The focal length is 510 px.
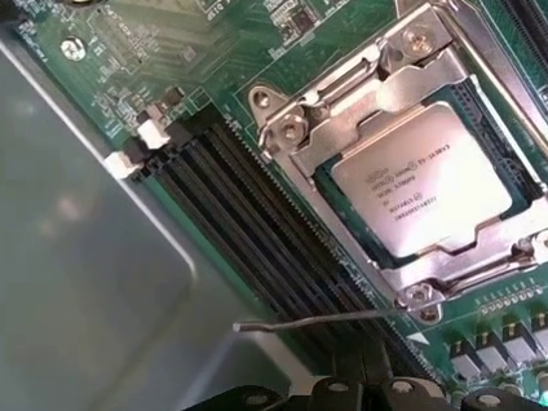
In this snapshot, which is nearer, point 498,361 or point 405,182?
point 405,182

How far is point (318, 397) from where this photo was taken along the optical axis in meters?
0.103

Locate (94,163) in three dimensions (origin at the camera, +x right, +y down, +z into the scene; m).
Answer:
(-0.064, -0.015, 0.188)

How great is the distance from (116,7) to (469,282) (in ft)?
0.468

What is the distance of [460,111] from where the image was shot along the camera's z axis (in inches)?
5.25

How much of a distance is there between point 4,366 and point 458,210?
13.1 centimetres

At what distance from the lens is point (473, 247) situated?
0.491ft

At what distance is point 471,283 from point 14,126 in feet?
0.515

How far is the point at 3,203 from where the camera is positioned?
158 millimetres

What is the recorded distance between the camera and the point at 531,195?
138mm

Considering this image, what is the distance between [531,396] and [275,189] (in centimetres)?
12.0

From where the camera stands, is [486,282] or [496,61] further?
[486,282]

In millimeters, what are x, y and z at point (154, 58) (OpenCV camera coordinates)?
(-38, -48, 168)

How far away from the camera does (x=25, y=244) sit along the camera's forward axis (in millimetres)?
157

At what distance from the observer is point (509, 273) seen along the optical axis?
0.500 ft

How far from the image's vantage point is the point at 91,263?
17.0cm

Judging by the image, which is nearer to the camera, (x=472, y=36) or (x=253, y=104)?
(x=472, y=36)
